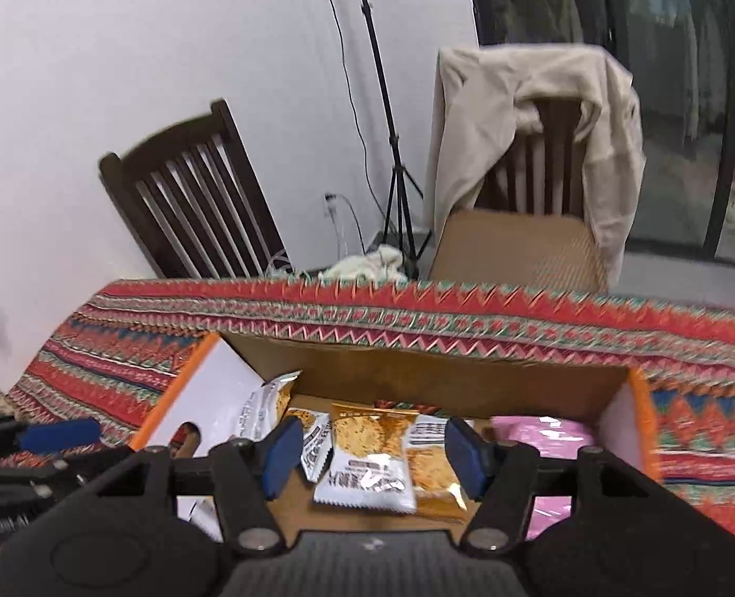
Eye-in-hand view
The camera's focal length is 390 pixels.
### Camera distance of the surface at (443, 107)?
The depth of the surface at (443, 107) is 34.9 in.

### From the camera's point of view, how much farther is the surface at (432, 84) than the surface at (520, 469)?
Along the optical axis, the surface at (432, 84) is offset behind the surface at (520, 469) by 50.0 in.

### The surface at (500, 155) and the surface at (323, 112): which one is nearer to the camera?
Between the surface at (500, 155) and the surface at (323, 112), the lens is nearest to the surface at (500, 155).

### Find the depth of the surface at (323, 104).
From the lens, the surface at (323, 104) is about 49.6 in away.

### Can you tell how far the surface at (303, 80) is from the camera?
Seen from the camera, the surface at (303, 80) lies at a depth of 45.1 in.

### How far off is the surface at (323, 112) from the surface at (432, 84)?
The estimated distance from the surface at (323, 112) to the surface at (432, 84) is 17.5 in.

